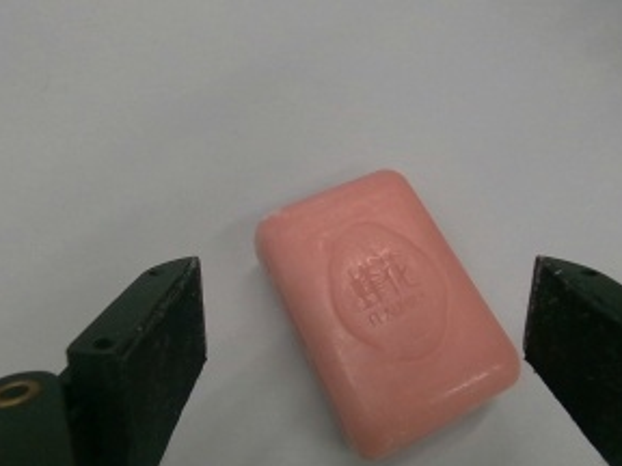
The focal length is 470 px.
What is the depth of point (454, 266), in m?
0.138
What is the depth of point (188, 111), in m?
0.189
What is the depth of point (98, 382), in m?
0.066
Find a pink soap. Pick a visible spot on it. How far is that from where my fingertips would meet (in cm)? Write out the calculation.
Where the fingertips would meet: pixel (355, 290), depth: about 11.4 cm
Pink soap: pixel (409, 348), depth: about 12.7 cm
Ahead = object depth - fingertip depth = 12.7 - 11.4 = 1.3 cm
Right of the fingertips: about 1.6 cm
Down from the fingertips: about 1.7 cm
Straight-line distance = sqrt(ahead^2 + right^2 + down^2) = sqrt(1.3^2 + 1.6^2 + 1.7^2) = 2.7 cm
